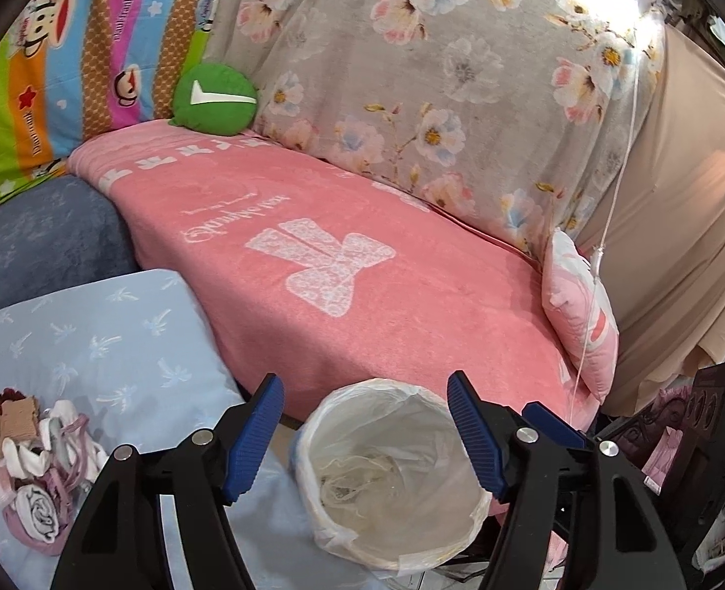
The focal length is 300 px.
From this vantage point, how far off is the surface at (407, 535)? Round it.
I'd say 36 centimetres.
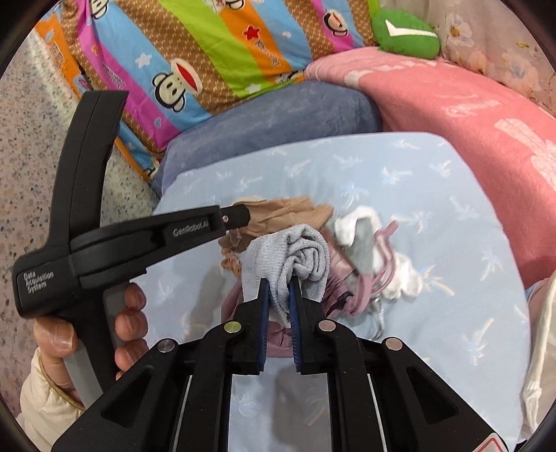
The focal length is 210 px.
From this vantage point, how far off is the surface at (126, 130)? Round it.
I'd say 62 centimetres.
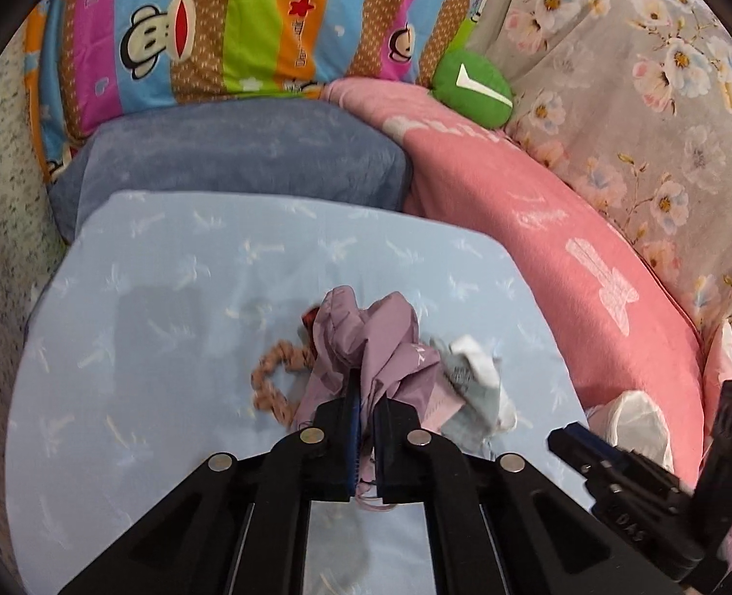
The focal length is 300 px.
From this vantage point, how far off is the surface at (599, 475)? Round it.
I'd say 10 centimetres.
